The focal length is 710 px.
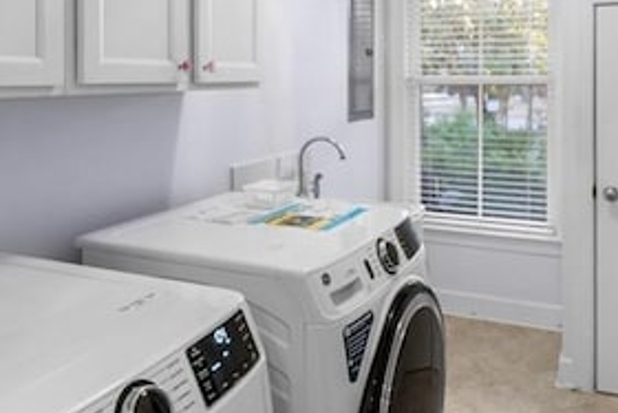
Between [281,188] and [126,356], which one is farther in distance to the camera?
[281,188]

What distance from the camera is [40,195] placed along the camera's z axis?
1878 mm

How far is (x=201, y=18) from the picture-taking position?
185 cm

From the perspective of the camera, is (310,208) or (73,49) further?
(310,208)

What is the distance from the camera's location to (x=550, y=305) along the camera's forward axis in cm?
393

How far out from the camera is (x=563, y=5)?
313cm

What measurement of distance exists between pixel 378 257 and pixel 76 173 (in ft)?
2.91

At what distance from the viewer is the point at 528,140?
3.98 metres

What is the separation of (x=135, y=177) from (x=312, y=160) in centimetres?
128

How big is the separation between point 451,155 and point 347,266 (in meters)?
2.82

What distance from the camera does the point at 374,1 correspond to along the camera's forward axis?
13.0 feet

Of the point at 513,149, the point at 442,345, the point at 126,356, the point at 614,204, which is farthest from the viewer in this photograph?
the point at 513,149

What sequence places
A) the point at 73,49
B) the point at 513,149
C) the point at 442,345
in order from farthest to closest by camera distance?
the point at 513,149 > the point at 442,345 > the point at 73,49

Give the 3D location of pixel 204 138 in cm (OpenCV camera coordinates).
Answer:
(-36, -24, 252)

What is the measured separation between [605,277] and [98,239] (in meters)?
2.33

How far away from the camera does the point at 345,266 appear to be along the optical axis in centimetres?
151

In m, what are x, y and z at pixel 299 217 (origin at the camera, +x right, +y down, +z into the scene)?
(-0.02, 0.03, 1.96)

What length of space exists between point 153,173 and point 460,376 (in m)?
1.89

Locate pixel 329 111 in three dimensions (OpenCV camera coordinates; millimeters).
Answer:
(110, -470, 3485)

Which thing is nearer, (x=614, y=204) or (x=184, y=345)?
(x=184, y=345)

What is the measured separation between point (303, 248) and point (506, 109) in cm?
276

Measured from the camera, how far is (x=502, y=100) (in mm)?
4019

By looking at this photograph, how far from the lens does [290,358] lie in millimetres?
1405
